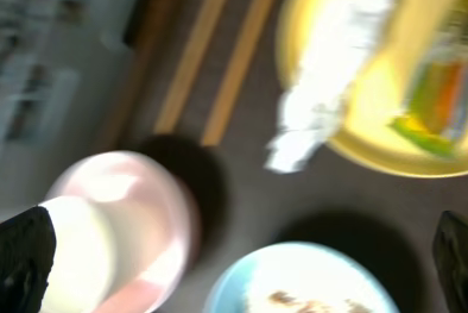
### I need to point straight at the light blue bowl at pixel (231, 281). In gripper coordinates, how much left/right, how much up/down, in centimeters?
left 0.6 centimeters, then down 13.9 centimeters

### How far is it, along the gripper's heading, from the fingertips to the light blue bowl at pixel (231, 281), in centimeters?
10.8 centimeters

